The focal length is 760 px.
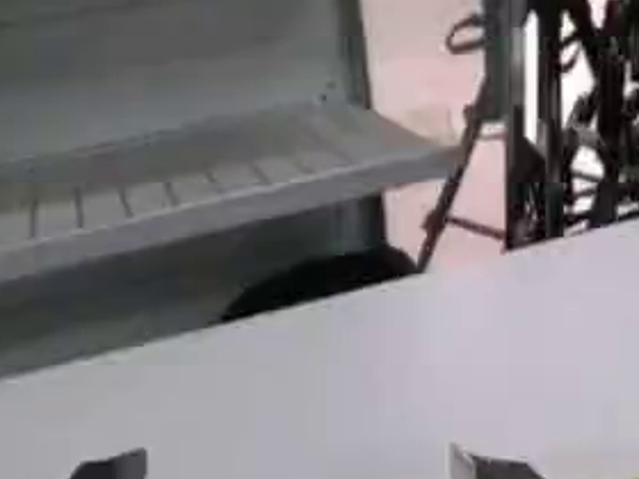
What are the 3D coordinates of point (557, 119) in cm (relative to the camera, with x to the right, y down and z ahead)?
(34.1, -17.1, 113.1)

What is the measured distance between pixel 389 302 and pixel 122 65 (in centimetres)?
82.3

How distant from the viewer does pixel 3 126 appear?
1.118m

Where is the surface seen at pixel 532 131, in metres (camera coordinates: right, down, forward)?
(0.321, -0.163, 1.188)

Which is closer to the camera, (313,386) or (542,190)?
(313,386)

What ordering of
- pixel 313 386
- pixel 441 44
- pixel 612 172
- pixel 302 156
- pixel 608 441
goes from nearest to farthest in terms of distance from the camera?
pixel 608 441, pixel 313 386, pixel 302 156, pixel 612 172, pixel 441 44

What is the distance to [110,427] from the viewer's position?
1.230 feet

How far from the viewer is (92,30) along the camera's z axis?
1125mm

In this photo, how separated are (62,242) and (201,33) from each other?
1.571 feet

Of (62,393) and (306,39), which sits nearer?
(62,393)

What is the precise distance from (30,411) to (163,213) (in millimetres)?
510

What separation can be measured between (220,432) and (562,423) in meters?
0.160

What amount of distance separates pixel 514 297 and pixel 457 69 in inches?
37.25

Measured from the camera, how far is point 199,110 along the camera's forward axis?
121.7cm

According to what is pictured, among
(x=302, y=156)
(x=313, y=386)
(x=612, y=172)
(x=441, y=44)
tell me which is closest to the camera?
(x=313, y=386)

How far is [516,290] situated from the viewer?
473 mm

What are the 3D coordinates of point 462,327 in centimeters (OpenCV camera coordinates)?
(8.0, 5.1, 43.7)

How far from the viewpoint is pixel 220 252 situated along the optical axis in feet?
4.128

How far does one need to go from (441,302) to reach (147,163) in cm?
70.6

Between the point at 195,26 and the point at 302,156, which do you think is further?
the point at 195,26

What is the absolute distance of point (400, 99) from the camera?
1337 millimetres

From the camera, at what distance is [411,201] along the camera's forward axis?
1383 mm

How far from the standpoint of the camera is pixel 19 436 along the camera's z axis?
0.376 metres
